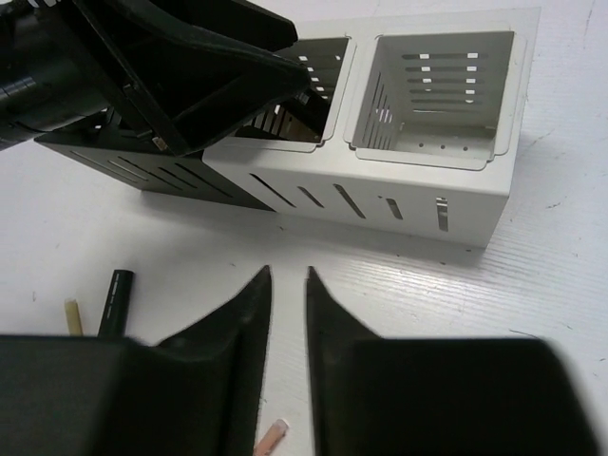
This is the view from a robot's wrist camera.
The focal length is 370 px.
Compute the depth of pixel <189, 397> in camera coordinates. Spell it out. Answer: Two inches.
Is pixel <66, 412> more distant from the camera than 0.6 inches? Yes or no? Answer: Yes.
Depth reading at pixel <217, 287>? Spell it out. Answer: Fifteen inches.
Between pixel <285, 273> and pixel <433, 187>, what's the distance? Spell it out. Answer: Seven inches.
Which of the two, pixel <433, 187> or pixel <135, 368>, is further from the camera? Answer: Pixel <433, 187>.
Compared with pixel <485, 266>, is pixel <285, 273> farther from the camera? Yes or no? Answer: Yes.
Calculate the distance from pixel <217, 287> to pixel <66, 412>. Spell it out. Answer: Fourteen inches.
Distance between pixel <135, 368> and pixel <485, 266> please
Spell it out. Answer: Twelve inches.
